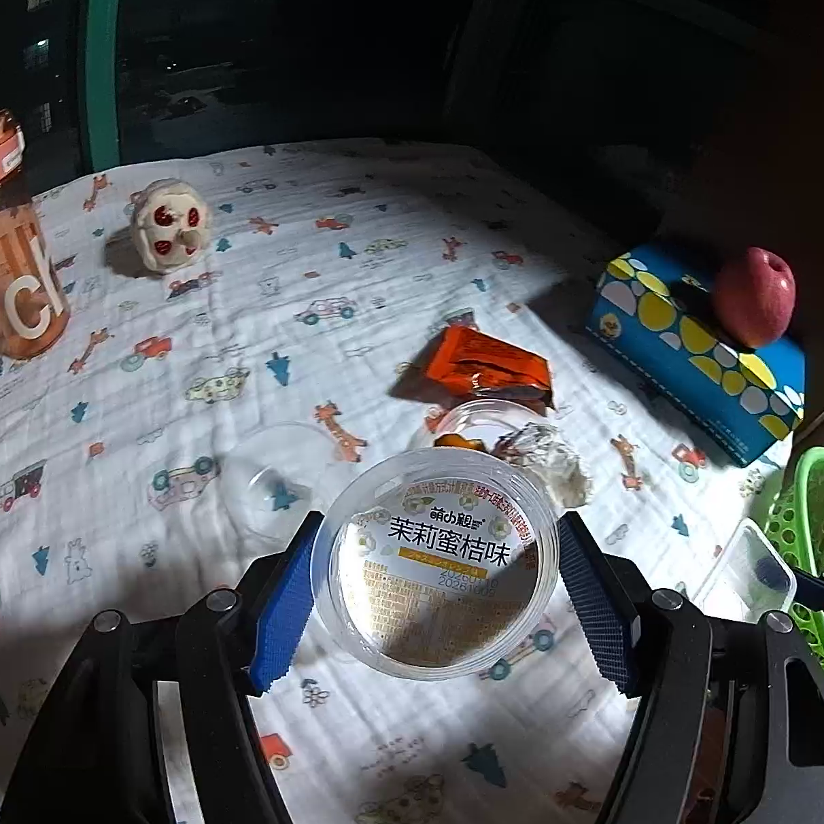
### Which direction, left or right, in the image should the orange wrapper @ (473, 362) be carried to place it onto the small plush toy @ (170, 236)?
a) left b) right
a

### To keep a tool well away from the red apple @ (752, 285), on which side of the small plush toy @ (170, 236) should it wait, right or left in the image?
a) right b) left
b

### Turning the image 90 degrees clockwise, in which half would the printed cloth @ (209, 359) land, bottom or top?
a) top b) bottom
a

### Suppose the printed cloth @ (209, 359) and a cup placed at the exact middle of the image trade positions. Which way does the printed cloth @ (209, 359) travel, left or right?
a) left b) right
b

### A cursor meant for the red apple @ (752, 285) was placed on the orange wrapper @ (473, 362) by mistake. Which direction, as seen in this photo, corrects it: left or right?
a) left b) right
b

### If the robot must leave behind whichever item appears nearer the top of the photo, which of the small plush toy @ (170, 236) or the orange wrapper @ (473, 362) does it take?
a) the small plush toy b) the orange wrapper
b

